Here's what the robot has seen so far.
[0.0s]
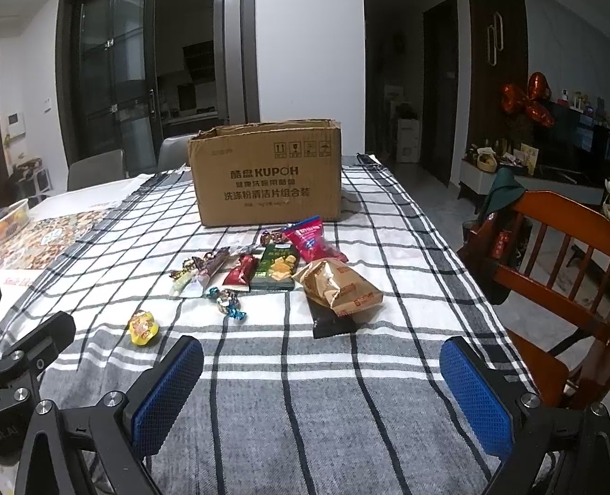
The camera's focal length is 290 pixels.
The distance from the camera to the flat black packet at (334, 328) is 0.262m.
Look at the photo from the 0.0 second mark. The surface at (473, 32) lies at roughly 1.656m from the camera.
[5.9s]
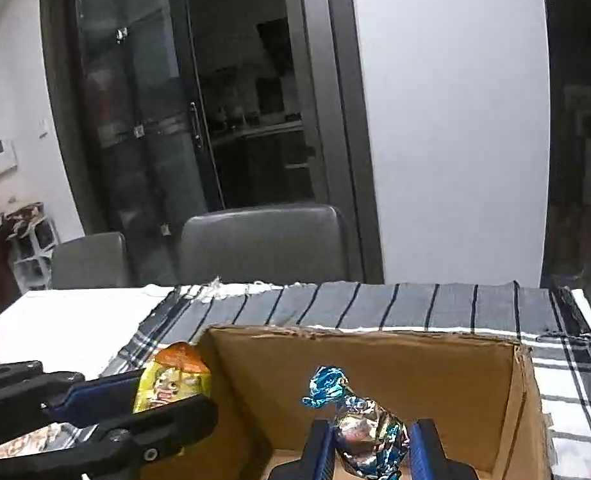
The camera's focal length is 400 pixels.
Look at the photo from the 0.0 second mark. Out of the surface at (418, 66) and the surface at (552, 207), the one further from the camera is the surface at (418, 66).
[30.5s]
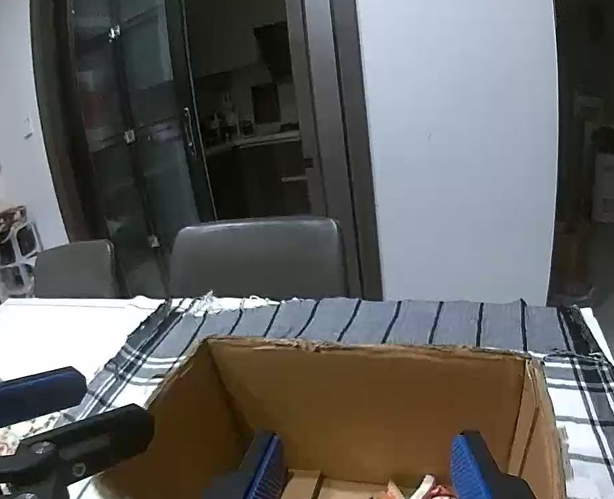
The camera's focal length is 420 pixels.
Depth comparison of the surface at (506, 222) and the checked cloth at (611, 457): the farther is the surface at (506, 222).
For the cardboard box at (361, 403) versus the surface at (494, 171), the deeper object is the surface at (494, 171).
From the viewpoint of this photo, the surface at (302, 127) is 1.630m away.
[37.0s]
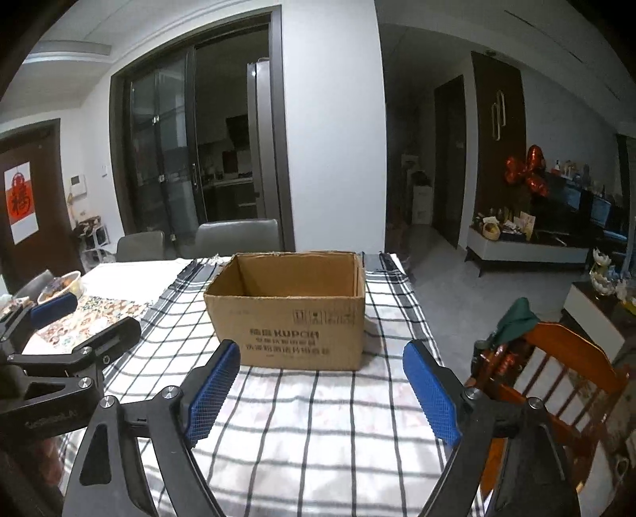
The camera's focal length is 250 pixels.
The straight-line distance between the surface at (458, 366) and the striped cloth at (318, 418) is 1.234m.
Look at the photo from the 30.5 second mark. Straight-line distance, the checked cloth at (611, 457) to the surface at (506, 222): 1.072m.
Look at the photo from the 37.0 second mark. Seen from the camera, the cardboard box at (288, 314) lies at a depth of 0.328m.
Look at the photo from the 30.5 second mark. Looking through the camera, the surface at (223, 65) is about 3.508m away.
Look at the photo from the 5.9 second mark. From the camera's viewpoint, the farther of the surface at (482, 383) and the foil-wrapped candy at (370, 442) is the surface at (482, 383).
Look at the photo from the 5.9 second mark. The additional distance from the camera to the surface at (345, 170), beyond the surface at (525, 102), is 0.442m.
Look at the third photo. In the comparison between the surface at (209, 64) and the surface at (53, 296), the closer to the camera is the surface at (53, 296).
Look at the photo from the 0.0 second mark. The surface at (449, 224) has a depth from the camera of 2.018m.
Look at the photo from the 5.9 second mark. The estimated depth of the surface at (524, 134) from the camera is 1.081m.
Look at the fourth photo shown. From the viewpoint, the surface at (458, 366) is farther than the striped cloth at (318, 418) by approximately 0.883m.
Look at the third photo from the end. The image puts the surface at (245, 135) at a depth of 3.508m.
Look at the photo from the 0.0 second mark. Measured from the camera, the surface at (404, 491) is 0.128m away.
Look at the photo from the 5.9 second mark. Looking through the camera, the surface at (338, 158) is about 1.521m away.
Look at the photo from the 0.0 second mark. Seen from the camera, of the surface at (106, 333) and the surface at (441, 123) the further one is the surface at (441, 123).
